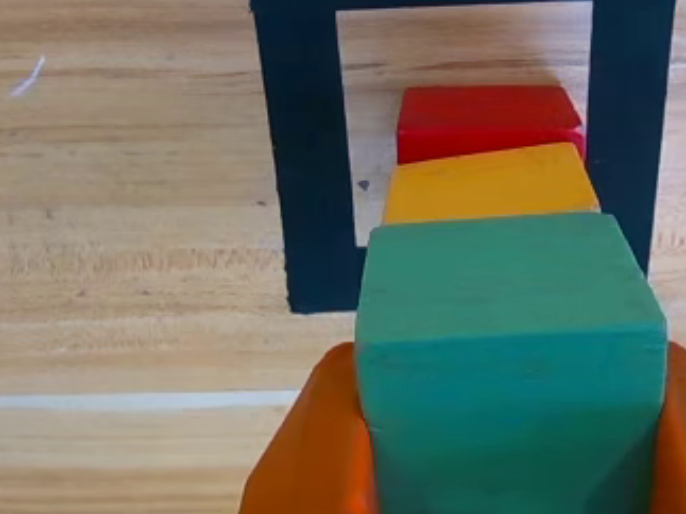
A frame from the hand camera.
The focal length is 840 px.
What distance is the green cube seen at (508, 368) from the camera at?
Around 106 millimeters.
How far from the camera would you say the tape seen at (636, 43) is?
It's roughly 203 millimeters from the lens.
Give me the range from the camera to point (255, 185).
Around 231 millimeters.
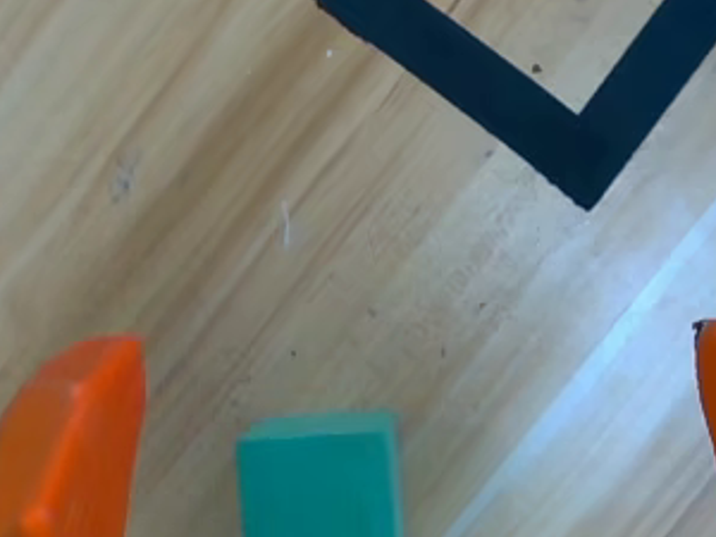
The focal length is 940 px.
What distance is point (258, 380) from the camera at?
Around 287 millimeters.
How far from the camera would you say point (366, 182) is?
It's roughly 284 millimeters from the lens.
Give me the range from the camera to point (127, 165).
Around 291 millimeters.
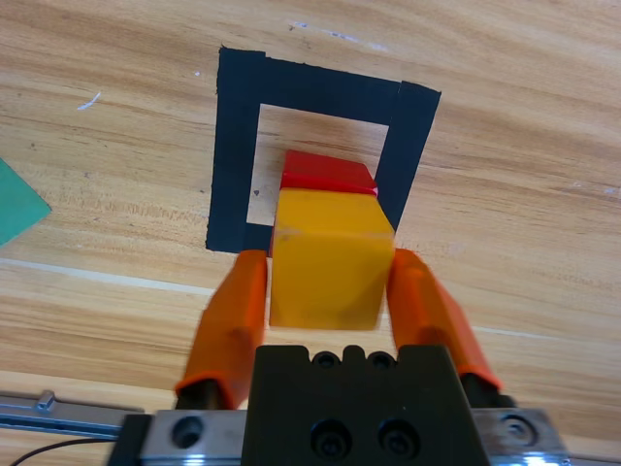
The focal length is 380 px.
What distance is the yellow cube seen at (328, 261) from the camera at?
Around 122 millimeters.
How far from the camera would you say point (371, 119) is?
It's roughly 182 millimeters from the lens.
Give me the range from the camera to point (560, 401).
Around 276 millimeters.
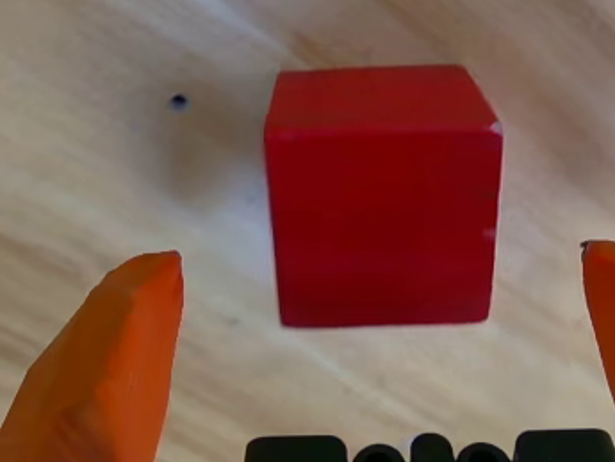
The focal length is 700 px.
What distance is the red cube seen at (382, 195) from the camera at?
Around 120 millimeters.
How far from the camera would you say point (111, 222) is?
It's roughly 171 millimeters from the lens.
Give me the range from the camera to point (517, 211).
Around 166 millimeters.
